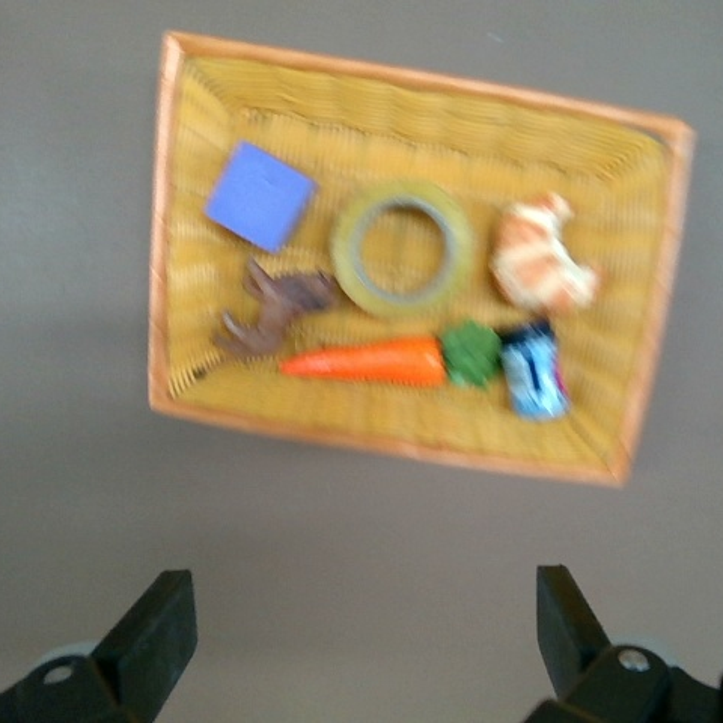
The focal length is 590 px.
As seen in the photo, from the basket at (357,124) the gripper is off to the right.
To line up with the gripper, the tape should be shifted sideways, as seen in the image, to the left.
